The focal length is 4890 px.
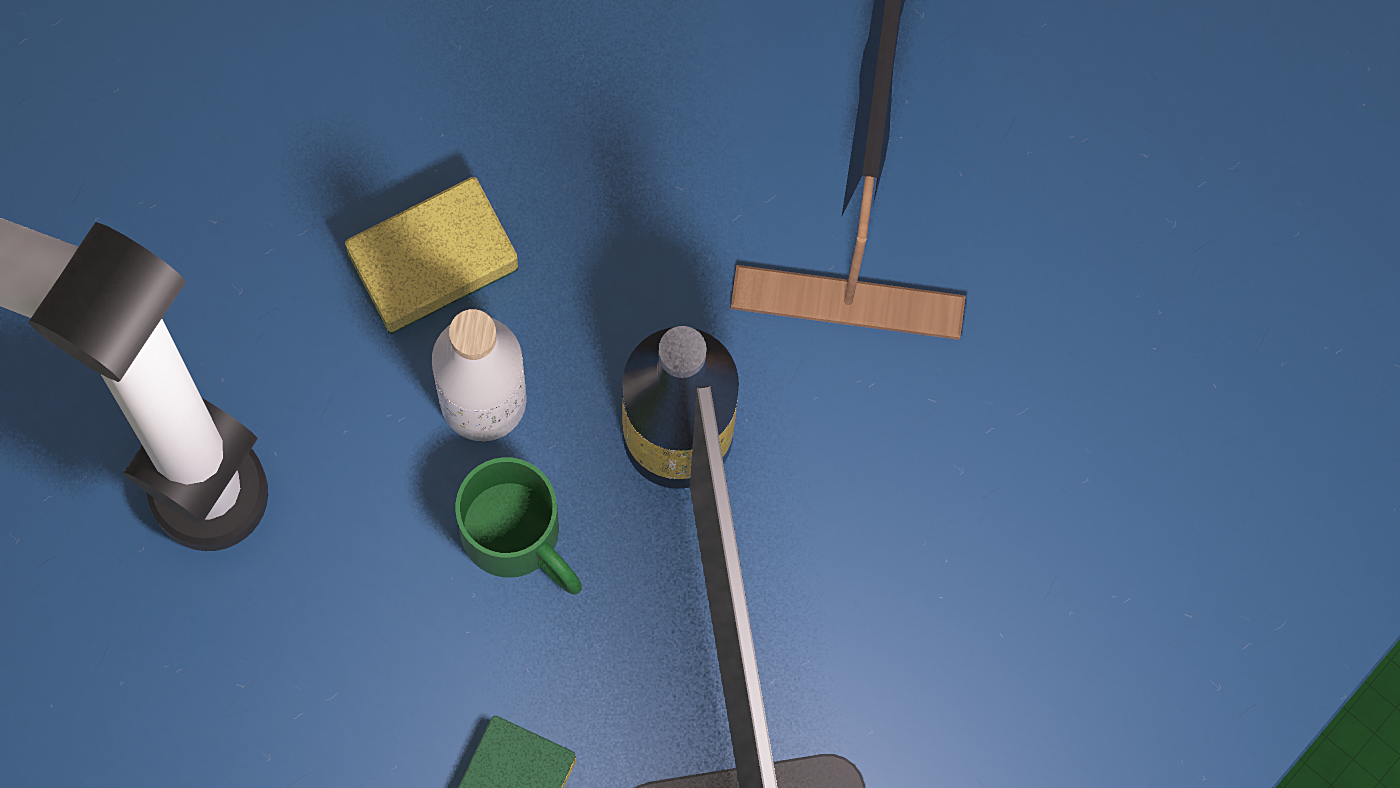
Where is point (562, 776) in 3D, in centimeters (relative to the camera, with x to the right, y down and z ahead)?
(-9.3, 25.8, 329.5)

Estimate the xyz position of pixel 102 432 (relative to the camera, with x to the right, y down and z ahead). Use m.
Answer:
(-0.412, 0.027, 3.370)

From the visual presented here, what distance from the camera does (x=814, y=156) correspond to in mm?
3414

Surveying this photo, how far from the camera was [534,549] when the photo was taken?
3270 mm

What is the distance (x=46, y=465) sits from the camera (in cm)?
336.5

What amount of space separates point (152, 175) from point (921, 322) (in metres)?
0.544

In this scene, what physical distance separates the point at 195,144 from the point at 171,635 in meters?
0.345

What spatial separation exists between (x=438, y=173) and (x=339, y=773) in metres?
0.424

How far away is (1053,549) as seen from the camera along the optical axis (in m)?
3.365

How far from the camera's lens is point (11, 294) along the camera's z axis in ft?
9.037

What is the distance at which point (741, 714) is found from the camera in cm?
300.1

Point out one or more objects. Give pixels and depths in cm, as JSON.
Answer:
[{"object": "bottle", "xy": [671, 401], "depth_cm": 314.9}, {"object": "sponge", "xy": [432, 255], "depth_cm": 335.5}]

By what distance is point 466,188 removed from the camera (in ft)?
11.038

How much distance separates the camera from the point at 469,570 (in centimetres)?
335.6

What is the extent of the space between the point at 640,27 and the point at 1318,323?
516 millimetres
